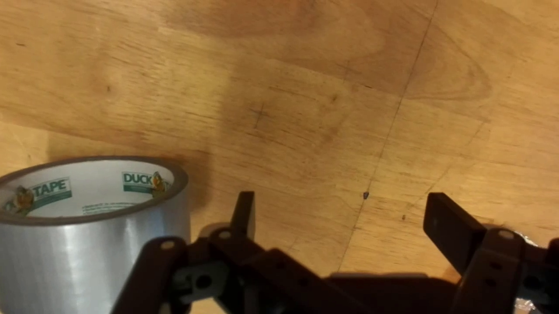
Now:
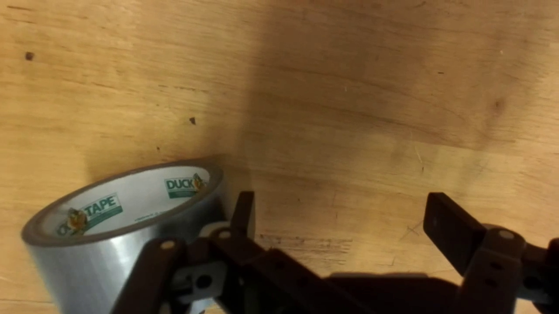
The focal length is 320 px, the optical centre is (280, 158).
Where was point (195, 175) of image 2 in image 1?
moved
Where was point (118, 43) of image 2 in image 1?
out of view
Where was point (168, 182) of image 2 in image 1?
moved
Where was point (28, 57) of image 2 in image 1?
out of view
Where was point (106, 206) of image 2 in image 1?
moved
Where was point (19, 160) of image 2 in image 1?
out of view
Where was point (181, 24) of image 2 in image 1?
out of view
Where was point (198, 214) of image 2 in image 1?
moved
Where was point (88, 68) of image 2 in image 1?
out of view
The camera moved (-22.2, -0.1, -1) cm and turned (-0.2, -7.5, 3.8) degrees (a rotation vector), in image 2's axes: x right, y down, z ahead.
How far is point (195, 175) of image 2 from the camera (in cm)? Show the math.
Match in image 1: it moved, so can't triangulate
Estimated depth ≈ 18.7 cm
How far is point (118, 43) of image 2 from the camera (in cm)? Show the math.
Match in image 1: out of view, so can't triangulate
Estimated depth ≈ 17.7 cm
